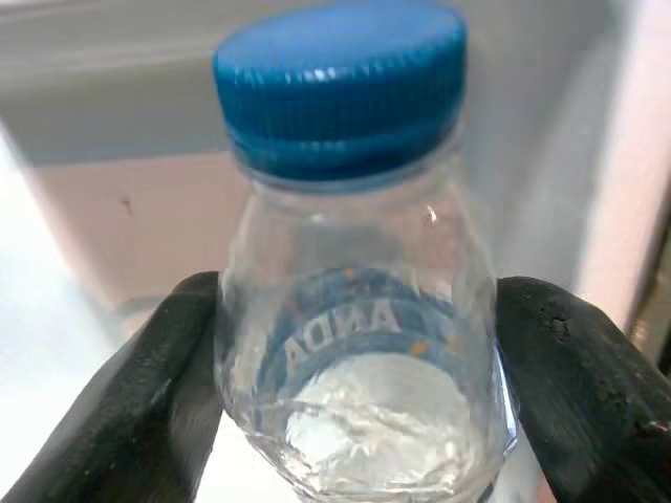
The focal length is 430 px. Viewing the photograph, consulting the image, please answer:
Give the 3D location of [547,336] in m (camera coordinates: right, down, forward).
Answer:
(0.034, 0.015, 0.069)

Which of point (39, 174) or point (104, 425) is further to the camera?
point (39, 174)

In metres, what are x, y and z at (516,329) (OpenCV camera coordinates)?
(0.033, 0.015, 0.079)

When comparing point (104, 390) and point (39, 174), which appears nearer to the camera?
point (104, 390)

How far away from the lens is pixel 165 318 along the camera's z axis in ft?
0.233

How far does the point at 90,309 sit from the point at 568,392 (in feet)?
0.622

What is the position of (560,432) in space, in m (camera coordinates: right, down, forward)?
(0.036, 0.030, 0.069)

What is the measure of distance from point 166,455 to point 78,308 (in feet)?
0.508

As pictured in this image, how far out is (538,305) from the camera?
74mm

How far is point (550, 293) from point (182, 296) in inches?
2.61

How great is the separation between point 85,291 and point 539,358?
18.2 centimetres

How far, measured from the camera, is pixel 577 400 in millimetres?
64

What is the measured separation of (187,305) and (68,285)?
142 mm

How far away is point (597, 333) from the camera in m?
0.065

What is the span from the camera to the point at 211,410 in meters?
0.079

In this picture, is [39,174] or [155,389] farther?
[39,174]

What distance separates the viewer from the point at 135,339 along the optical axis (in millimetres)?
68

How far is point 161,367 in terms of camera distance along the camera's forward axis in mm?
62

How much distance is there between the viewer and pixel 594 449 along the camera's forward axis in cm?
6.2

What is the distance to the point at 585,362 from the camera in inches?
2.48

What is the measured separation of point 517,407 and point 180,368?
63 mm
